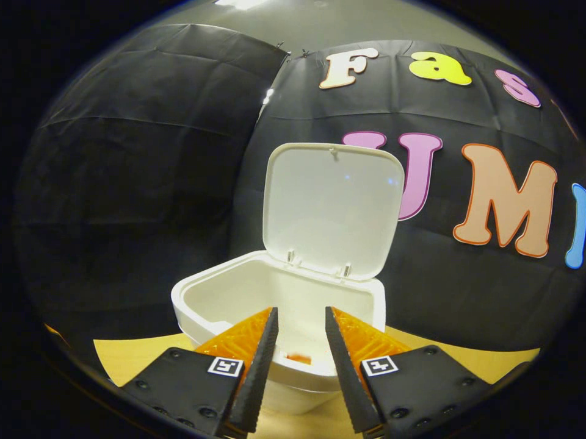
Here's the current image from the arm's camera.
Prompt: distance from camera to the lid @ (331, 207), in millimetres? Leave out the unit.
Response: 263

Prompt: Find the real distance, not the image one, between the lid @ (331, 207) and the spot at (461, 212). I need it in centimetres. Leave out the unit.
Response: 40.4

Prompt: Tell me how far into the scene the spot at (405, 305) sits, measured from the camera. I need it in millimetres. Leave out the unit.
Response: 471

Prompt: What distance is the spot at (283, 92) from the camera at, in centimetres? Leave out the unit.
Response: 83.6

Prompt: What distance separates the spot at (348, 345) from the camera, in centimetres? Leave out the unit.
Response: 8.4

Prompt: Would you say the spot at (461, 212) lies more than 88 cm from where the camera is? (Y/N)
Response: N

